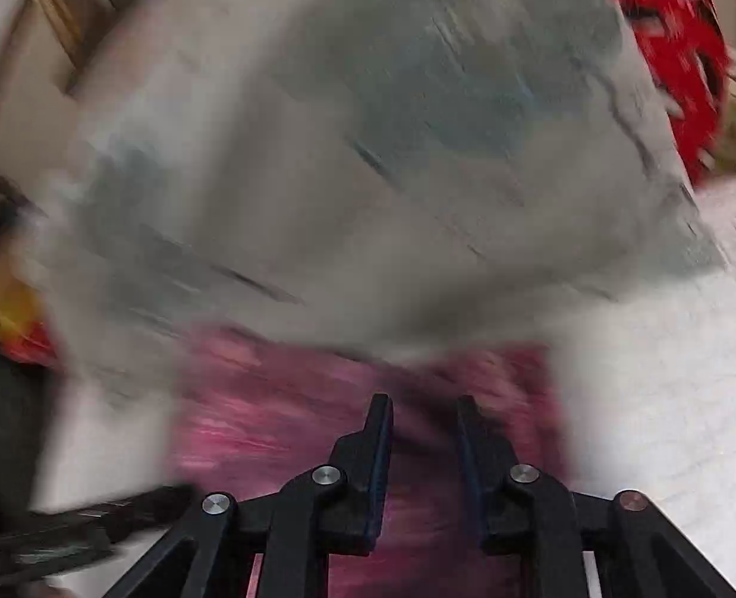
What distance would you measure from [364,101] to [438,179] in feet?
0.155

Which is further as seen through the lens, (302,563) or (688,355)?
(688,355)

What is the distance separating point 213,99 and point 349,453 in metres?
0.170

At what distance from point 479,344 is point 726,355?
0.138 metres

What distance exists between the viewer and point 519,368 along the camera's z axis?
0.171 meters

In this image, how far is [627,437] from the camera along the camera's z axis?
0.405ft

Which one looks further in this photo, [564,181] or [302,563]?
[564,181]

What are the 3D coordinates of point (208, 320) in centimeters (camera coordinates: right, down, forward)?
(-10.5, 1.4, 22.5)

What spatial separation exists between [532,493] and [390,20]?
173 millimetres

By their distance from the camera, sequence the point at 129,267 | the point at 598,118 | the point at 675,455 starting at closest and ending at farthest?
the point at 675,455 < the point at 598,118 < the point at 129,267

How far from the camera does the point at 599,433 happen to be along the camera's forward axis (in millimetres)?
132

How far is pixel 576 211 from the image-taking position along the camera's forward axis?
5.69 inches

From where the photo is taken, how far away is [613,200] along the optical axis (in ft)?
0.458

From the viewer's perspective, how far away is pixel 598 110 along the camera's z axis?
12.4 centimetres

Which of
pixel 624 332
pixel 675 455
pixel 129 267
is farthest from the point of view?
pixel 129 267

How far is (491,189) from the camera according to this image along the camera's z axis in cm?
14.8

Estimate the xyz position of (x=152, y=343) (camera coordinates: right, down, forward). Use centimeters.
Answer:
(-17.3, 3.3, 25.5)

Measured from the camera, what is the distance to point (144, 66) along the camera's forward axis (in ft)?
0.559

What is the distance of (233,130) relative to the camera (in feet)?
0.513

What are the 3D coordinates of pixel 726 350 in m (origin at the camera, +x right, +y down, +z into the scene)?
(0.175, 0.025, 0.115)

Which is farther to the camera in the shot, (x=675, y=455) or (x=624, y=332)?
(x=624, y=332)

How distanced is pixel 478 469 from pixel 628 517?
4.0 cm

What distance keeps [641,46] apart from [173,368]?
42.7cm
